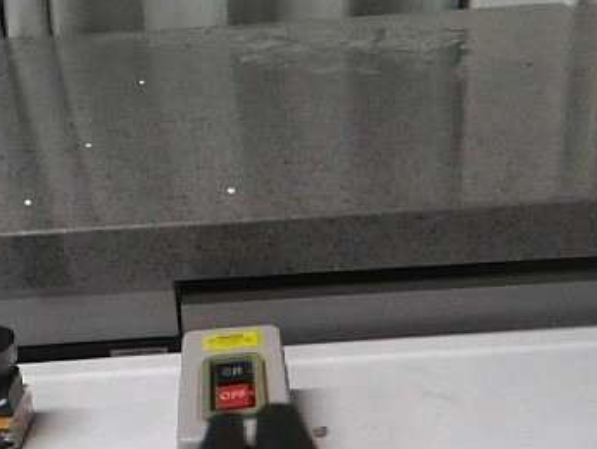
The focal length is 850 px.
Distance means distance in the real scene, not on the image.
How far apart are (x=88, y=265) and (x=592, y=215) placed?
1.005ft

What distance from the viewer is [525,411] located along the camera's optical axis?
1.601 feet

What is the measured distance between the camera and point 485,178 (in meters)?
0.557

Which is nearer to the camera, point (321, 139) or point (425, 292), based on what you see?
point (425, 292)

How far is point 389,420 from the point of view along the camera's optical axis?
0.485m

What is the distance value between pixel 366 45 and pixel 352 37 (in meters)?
0.050

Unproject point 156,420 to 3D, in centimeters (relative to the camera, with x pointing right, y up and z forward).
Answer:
(-8.3, -11.4, 49.0)

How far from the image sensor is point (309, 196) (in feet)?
1.781

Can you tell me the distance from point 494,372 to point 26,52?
0.673m

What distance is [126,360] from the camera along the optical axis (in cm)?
54.9

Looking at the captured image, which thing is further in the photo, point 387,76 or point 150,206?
point 387,76

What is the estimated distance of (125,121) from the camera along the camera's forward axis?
709 millimetres

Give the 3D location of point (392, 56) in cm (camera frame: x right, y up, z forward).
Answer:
(9.4, 17.0, 86.9)

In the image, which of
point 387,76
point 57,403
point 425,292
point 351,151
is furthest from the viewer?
point 387,76

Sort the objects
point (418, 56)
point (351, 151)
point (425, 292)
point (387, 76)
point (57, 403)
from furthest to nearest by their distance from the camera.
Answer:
1. point (418, 56)
2. point (387, 76)
3. point (351, 151)
4. point (425, 292)
5. point (57, 403)

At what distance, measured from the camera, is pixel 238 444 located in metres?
0.098

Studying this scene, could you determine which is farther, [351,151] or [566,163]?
[351,151]

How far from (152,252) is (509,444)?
0.764ft

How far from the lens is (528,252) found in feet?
1.743

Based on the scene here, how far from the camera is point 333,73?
819 mm

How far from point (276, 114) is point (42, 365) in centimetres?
28.5

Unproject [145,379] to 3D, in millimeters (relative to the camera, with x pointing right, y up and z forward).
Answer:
(-96, -97, 529)

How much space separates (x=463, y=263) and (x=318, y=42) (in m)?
0.469
